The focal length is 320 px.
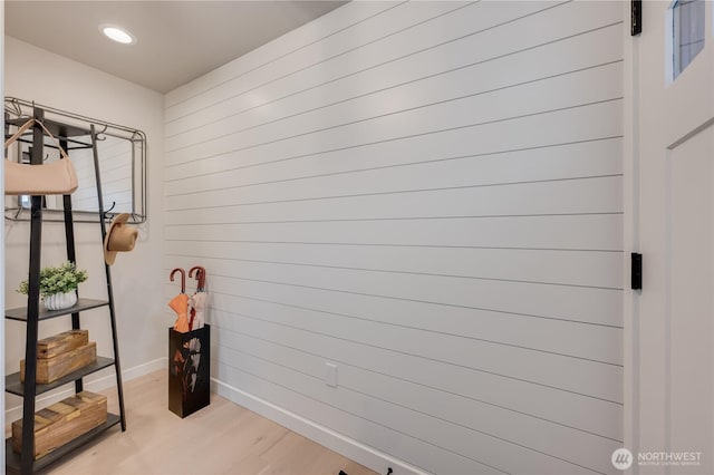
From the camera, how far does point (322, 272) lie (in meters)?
1.87

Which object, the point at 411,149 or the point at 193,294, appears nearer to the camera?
the point at 411,149

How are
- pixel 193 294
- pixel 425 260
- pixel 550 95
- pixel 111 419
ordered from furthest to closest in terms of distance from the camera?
pixel 193 294 → pixel 111 419 → pixel 425 260 → pixel 550 95

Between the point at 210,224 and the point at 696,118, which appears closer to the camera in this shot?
the point at 696,118

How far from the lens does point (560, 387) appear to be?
1.21m

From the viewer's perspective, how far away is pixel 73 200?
7.53 ft

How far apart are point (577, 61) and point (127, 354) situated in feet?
11.5

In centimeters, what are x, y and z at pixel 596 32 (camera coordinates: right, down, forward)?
(85, -73, 113)

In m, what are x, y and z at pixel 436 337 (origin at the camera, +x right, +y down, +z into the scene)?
(0.37, 0.46, 1.48)

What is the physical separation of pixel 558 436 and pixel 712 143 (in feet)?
3.62

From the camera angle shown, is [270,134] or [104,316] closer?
[270,134]

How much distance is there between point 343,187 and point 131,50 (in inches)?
73.2

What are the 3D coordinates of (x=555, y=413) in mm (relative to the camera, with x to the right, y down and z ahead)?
(756, 671, 1222)

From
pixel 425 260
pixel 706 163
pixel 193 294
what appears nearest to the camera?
pixel 706 163

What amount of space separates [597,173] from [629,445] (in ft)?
3.00

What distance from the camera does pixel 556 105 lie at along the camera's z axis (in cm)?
121

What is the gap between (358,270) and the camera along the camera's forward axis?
1723 mm

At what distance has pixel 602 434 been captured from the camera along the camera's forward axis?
114 centimetres

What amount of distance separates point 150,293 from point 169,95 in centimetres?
177

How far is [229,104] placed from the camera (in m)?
2.37

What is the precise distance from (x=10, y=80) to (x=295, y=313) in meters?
2.35

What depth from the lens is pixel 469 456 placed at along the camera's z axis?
1415mm

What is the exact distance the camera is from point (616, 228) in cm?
110
